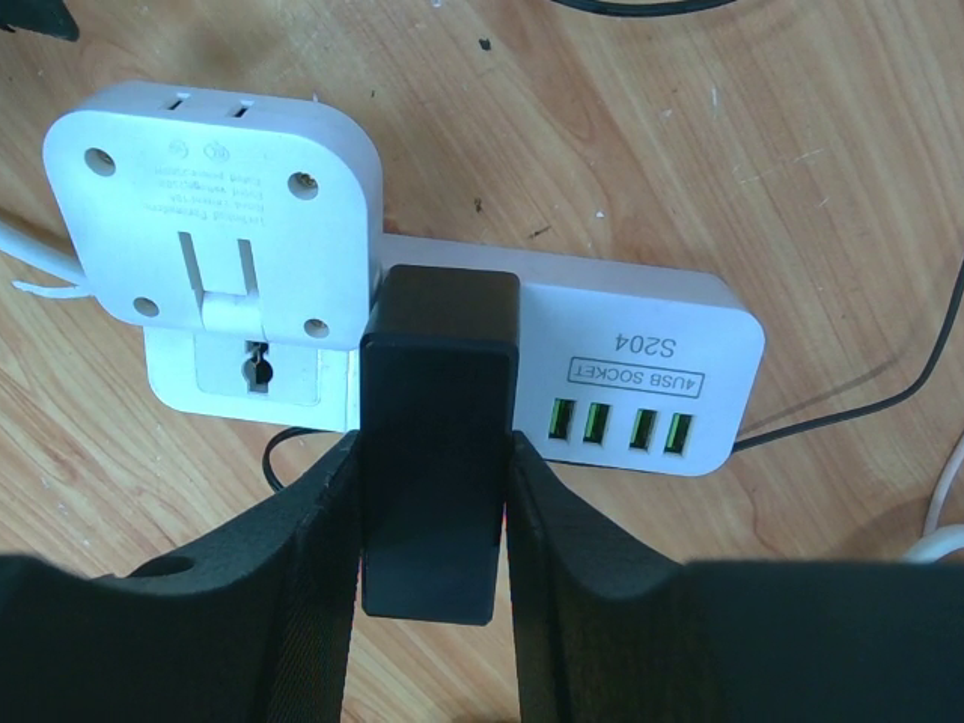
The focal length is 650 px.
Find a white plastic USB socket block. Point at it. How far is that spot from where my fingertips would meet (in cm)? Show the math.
Where the fingertips would meet: pixel (436, 443), depth ≈ 14.9 cm
White plastic USB socket block: pixel (217, 184), depth ≈ 12.7 cm
Ahead = object depth - fingertip depth = 12.7 - 14.9 = -2.2 cm
Right of the fingertips ≈ -4.2 cm
Down from the fingertips ≈ -5.3 cm
Total distance = √(ahead² + right² + down²) = √((-2.2)² + (-4.2)² + (-5.3)²) = 7.1 cm
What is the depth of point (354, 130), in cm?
12.7
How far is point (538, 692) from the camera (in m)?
0.083
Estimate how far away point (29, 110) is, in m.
0.178
